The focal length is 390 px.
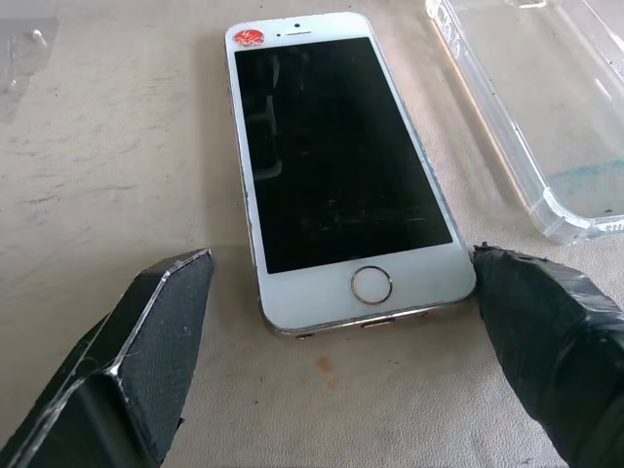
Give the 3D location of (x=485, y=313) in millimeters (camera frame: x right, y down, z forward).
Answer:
(40, 18, 87)

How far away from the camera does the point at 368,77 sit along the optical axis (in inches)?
5.08

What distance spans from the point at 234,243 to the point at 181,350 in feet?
0.13

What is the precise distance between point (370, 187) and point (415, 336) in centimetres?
4.2

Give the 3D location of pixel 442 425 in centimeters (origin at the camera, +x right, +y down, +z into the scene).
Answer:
(3.1, 4.4, 8.8)

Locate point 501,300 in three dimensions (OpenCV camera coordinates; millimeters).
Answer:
(42, 14, 82)

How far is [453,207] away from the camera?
118 millimetres

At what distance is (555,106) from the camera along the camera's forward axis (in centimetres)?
13.4

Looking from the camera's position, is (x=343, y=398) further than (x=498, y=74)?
No

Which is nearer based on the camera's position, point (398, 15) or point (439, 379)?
point (439, 379)

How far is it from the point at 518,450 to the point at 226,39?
15.0 cm

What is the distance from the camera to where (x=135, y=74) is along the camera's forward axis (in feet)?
0.46

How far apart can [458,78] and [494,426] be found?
4.62 inches

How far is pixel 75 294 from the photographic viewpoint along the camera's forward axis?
0.10 meters

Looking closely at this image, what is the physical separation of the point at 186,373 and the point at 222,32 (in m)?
0.13

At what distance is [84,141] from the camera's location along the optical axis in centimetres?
12.5

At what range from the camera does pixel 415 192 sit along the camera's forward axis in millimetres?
108

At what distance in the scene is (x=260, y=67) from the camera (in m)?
0.13

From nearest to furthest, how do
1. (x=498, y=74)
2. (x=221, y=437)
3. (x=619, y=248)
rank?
1. (x=221, y=437)
2. (x=619, y=248)
3. (x=498, y=74)

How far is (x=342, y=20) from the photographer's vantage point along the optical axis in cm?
14.3

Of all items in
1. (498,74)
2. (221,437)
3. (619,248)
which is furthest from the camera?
(498,74)

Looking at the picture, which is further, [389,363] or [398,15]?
[398,15]

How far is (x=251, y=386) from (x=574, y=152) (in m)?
0.12
